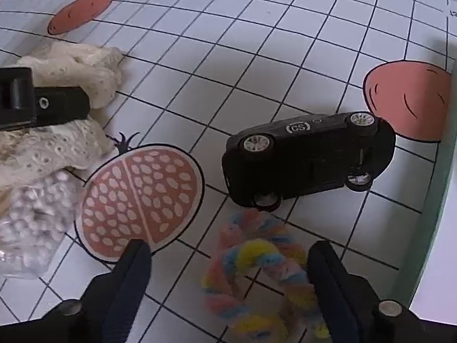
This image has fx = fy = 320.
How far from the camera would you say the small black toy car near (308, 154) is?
12.1 cm

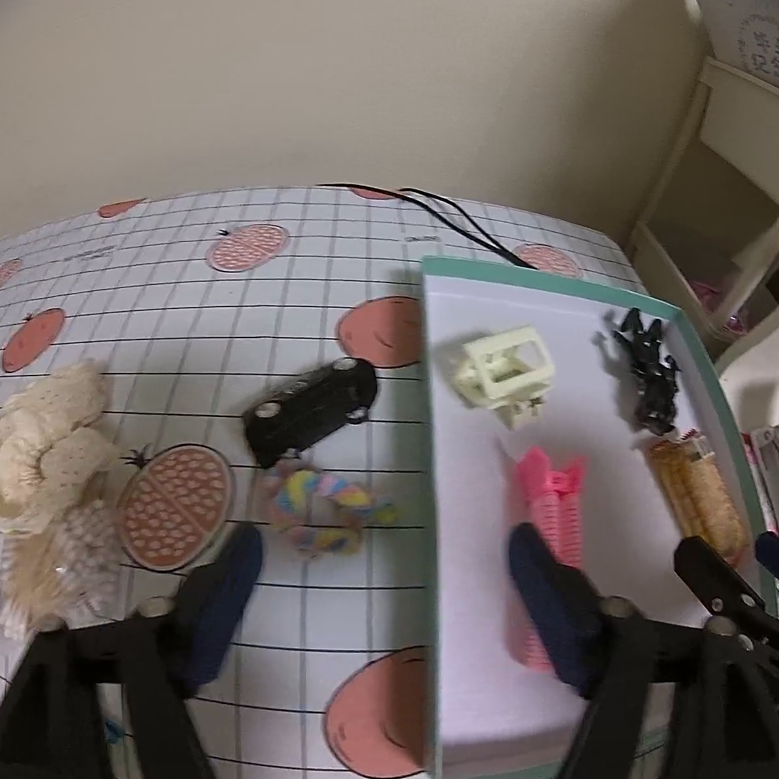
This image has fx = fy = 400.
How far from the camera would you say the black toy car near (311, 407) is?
18.1 cm

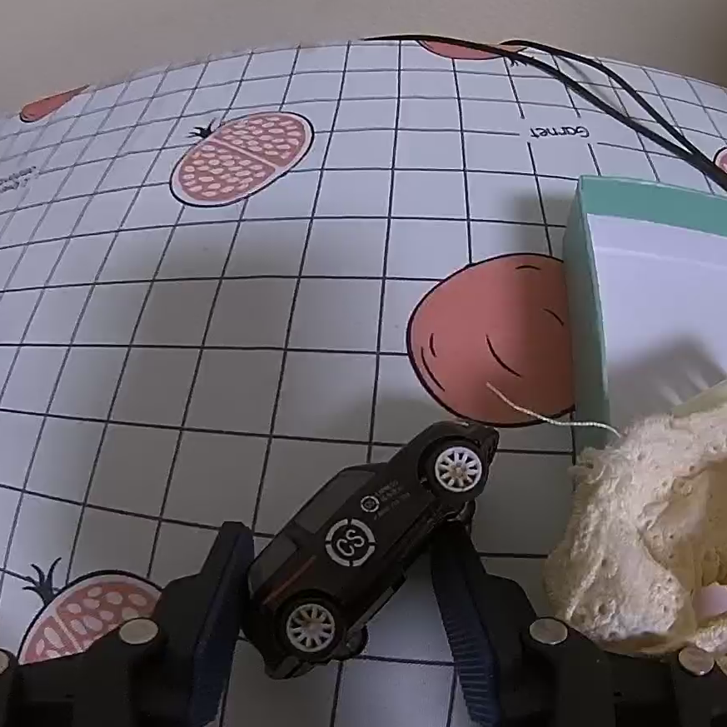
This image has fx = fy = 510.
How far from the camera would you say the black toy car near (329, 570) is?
9.9 cm

